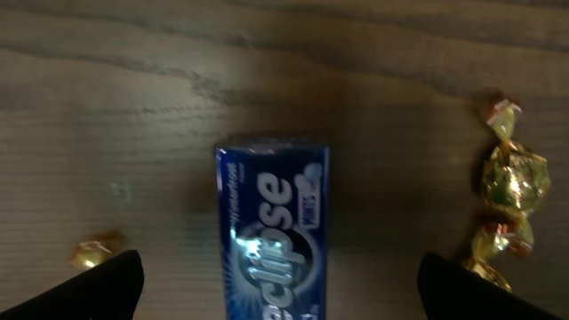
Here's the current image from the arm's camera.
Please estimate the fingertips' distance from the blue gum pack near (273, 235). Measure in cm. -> 0.9 cm.
